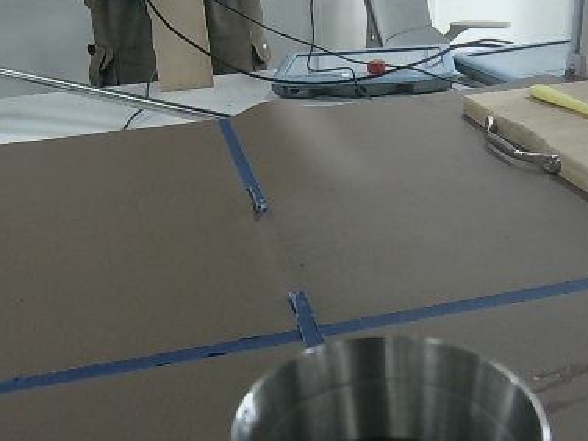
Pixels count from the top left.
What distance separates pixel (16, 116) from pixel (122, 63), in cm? They're about 45.8 cm apart.
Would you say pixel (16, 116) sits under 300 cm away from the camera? Yep.
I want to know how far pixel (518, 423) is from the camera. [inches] I'd say 4.9 in.
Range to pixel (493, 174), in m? Somewhere near 0.526 m.
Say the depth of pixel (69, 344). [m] Estimated at 0.358 m.
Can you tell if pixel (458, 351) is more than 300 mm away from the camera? Nope.
